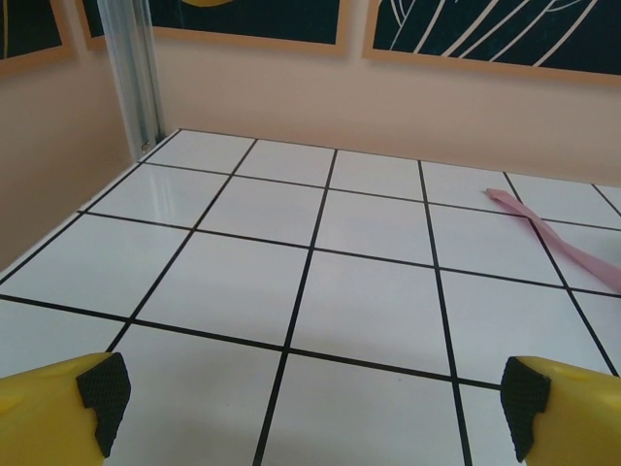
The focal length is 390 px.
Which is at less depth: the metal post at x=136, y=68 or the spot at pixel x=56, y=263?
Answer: the spot at pixel x=56, y=263
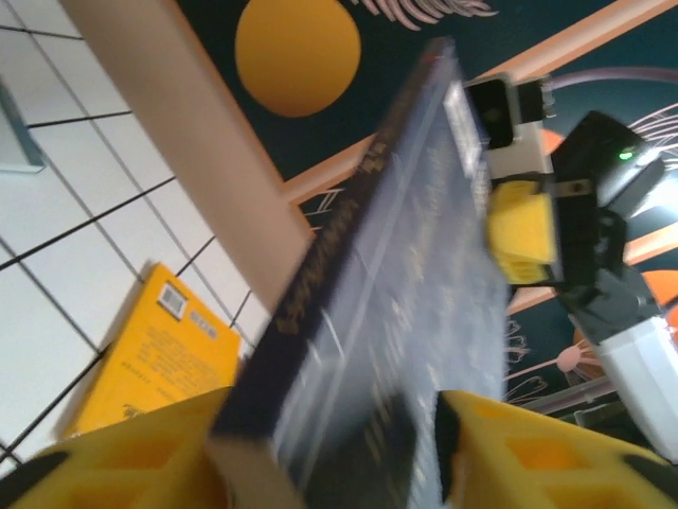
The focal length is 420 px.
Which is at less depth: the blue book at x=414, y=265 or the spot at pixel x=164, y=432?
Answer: the spot at pixel x=164, y=432
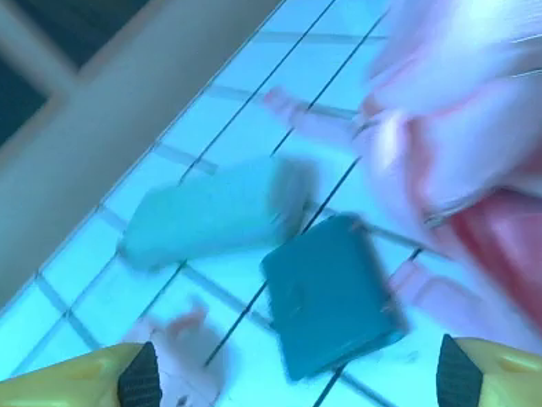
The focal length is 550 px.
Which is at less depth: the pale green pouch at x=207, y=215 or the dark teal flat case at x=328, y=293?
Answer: the dark teal flat case
